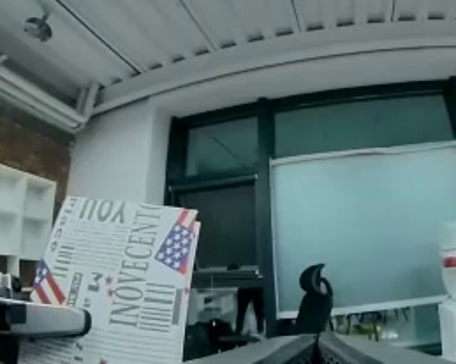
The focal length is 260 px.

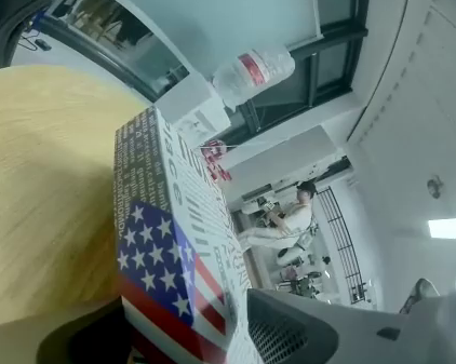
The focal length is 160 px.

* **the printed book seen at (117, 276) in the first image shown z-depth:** 0.26 metres
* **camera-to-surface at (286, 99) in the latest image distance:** 2.09 metres
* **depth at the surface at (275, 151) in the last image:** 2.17 metres
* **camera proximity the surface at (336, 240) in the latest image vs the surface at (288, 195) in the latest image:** the surface at (288, 195) in the latest image
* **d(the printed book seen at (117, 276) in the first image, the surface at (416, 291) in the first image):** 1.97 metres
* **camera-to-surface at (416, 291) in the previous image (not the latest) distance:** 1.46 metres
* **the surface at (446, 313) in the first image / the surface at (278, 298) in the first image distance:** 1.20 metres
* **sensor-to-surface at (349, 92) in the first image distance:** 2.08 metres
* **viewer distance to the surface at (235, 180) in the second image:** 2.22 metres
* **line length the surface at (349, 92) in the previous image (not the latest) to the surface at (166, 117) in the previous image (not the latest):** 1.72 metres
